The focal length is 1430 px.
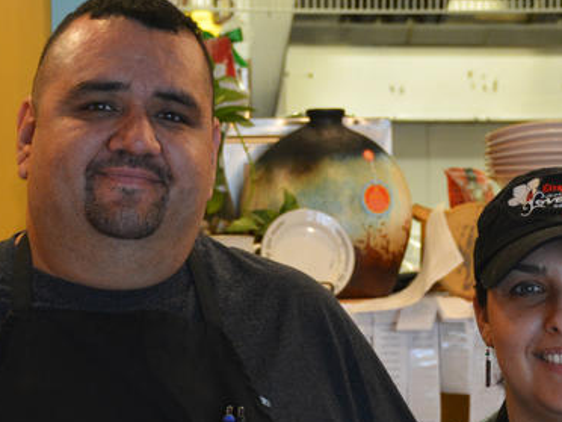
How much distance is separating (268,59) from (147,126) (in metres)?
3.09

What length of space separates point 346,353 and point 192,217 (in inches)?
11.5

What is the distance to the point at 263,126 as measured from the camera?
324 cm

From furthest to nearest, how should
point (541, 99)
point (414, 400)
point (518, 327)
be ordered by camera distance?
point (541, 99) > point (414, 400) > point (518, 327)

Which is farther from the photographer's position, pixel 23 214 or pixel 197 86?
pixel 23 214

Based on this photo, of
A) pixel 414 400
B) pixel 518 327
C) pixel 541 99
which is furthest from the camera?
pixel 541 99

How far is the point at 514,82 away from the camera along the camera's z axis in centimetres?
570

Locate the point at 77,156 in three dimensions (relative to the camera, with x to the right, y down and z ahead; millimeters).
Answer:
(-268, -72, 1899)

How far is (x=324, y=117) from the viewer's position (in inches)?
123

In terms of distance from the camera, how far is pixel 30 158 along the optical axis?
6.54ft

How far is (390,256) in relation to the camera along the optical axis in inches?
120

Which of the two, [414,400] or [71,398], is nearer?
[71,398]

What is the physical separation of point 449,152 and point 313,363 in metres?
4.19

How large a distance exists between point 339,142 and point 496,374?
596 mm

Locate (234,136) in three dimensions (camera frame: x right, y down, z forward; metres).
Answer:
(-0.10, -0.17, 3.20)

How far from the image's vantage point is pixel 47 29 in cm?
324

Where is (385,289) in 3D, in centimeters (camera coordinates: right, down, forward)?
(23, 17, 308)

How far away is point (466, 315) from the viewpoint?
297 centimetres

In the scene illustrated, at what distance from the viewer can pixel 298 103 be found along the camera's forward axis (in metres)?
5.65

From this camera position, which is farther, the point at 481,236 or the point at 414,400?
the point at 414,400

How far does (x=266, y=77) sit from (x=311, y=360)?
3209 millimetres

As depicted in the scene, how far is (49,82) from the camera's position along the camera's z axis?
6.47ft

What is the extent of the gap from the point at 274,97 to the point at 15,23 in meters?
2.14
